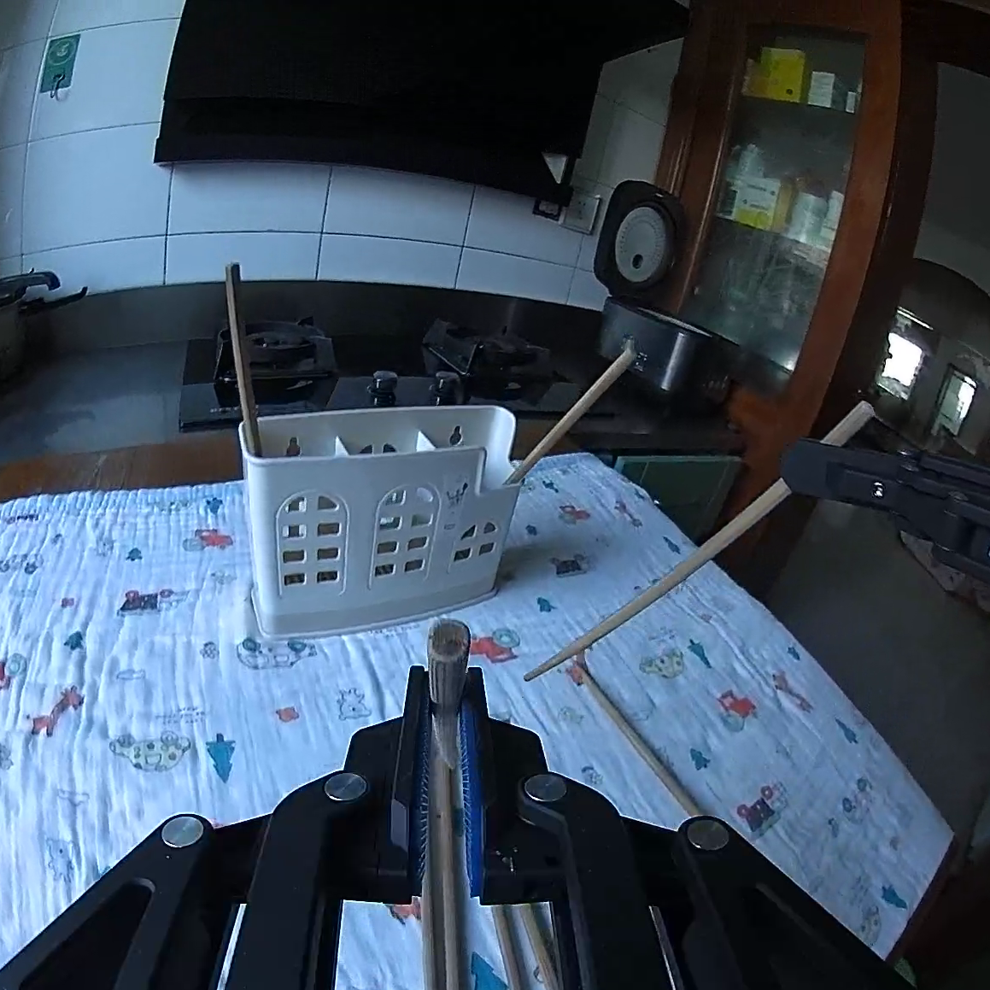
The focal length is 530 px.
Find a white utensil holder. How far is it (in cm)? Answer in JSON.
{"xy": [378, 512], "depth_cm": 32.3}
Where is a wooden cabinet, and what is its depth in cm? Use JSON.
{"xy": [784, 213], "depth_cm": 85.9}
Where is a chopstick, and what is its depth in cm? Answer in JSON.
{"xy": [447, 674], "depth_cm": 10.4}
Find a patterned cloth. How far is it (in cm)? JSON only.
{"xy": [101, 682], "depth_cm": 29.0}
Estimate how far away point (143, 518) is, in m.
0.436
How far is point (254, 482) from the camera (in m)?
0.284
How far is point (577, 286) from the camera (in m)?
1.234
